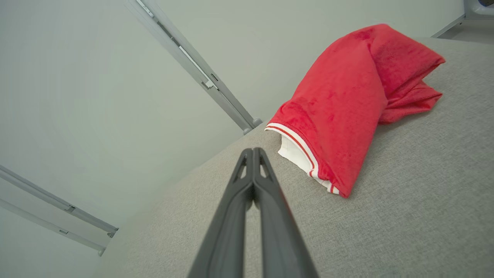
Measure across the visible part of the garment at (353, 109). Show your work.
Physical span ≈ 20.5 cm
Edges: (306, 171), (409, 38)
Apparent span = √((409 − 306)² + (171 − 38)²) = 168 px
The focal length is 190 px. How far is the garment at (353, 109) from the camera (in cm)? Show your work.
Distance = focal length × physical span ÷ apparent span = 190 × 20.5 ÷ 168 = 23.2 cm
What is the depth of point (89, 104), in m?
0.70
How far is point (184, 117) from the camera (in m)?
0.76
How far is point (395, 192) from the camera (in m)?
0.18
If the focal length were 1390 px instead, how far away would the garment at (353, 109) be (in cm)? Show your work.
Distance = focal length × physical span ÷ apparent span = 1390 × 20.5 ÷ 168 = 169.6 cm
